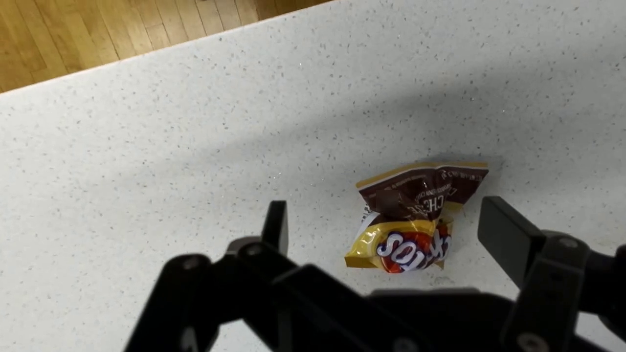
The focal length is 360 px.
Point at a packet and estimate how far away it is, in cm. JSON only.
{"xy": [413, 196], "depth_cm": 28.8}
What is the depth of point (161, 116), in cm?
32.2
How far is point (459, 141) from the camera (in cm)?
33.0
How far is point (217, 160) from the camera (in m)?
0.336
